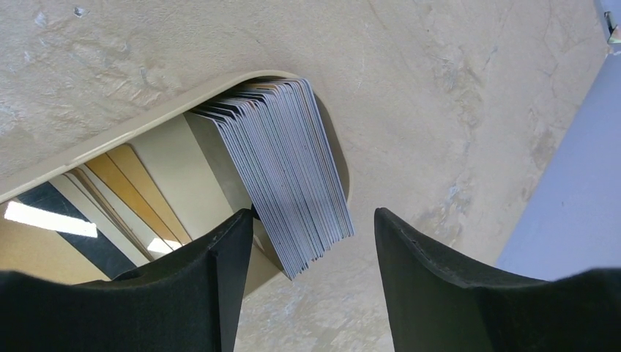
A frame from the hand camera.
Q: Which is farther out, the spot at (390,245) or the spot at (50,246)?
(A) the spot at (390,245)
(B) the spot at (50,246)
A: (B) the spot at (50,246)
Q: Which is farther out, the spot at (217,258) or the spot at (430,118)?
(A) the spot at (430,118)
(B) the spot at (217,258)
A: (A) the spot at (430,118)
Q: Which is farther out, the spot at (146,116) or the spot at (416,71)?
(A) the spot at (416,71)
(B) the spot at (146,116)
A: (A) the spot at (416,71)
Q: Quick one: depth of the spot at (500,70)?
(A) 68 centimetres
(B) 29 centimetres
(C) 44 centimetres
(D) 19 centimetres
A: (B) 29 centimetres
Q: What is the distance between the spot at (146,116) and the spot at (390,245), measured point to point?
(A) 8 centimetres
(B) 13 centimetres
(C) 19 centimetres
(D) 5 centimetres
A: (B) 13 centimetres
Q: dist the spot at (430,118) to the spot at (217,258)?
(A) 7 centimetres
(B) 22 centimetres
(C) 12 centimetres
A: (B) 22 centimetres
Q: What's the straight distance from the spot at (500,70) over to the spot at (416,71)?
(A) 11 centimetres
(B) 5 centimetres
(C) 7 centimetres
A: (A) 11 centimetres
